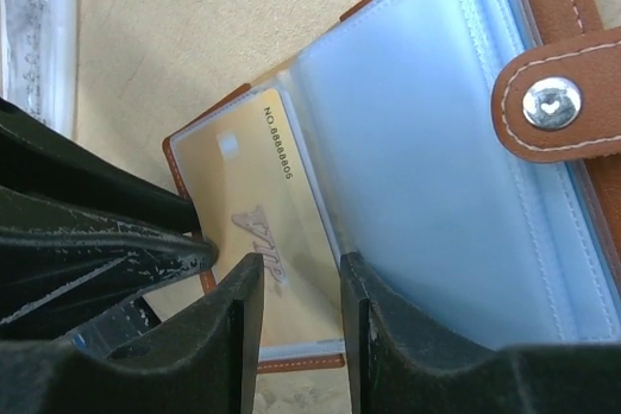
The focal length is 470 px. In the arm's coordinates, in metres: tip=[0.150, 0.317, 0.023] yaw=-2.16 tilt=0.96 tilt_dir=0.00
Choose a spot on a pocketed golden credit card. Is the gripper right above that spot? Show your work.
Pocketed golden credit card: pixel (238, 158)
Where the gripper would land: (312, 259)
Gap right in the picture ≈ -0.032 m
Gap up in the picture ≈ 0.033 m
Picture right, in the arm's axes = (cos(yaw), sin(yaw)) = (cos(-2.16), sin(-2.16)) = (-0.556, -0.831)
Picture up, in the arm's axes = (-sin(yaw), cos(yaw)) = (0.831, -0.556)
Move = gap right × picture right + gap up × picture up = -0.032 × (-0.556, -0.831) + 0.033 × (0.831, -0.556) = (0.045, 0.008) m
Target = tip + move = (0.150, 0.317) + (0.045, 0.008) = (0.195, 0.325) m
Length of the move = √(0.045² + 0.008²) = 0.046 m
Lined up (within 0.02 m)? 0.046 ≥ 0.02, so no
